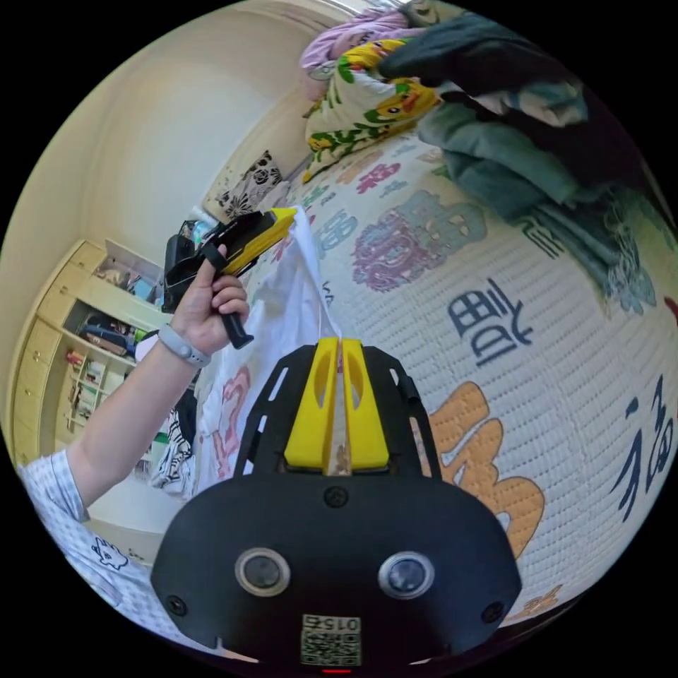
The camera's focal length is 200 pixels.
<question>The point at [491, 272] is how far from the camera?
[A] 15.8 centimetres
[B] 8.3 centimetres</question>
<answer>[A]</answer>
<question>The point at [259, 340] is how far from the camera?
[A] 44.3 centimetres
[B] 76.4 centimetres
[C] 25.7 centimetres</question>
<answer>[A]</answer>
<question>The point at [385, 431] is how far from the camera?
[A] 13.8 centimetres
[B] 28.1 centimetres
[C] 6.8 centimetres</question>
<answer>[C]</answer>
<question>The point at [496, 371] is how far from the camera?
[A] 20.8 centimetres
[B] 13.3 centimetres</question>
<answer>[B]</answer>
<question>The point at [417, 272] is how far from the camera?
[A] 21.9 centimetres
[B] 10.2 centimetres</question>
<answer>[A]</answer>
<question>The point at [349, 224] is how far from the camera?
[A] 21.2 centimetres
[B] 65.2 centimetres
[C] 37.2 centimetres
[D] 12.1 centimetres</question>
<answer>[C]</answer>
